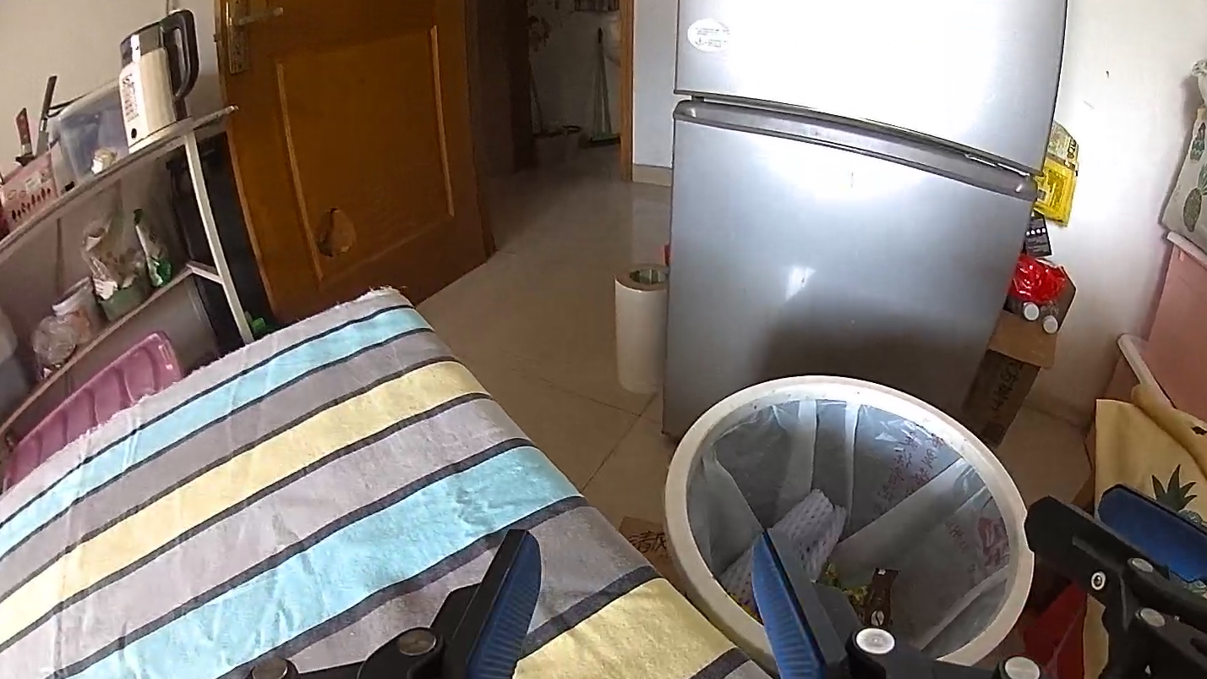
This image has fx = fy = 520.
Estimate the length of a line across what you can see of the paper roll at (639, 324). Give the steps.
Actual span ≈ 26.8 cm
Opposite edges: (638, 392), (641, 266)
Span in pixels = √((641 − 638)² + (392 − 266)²) = 126 px
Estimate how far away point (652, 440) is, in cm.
101.0
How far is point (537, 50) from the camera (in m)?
2.595
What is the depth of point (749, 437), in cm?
38.2
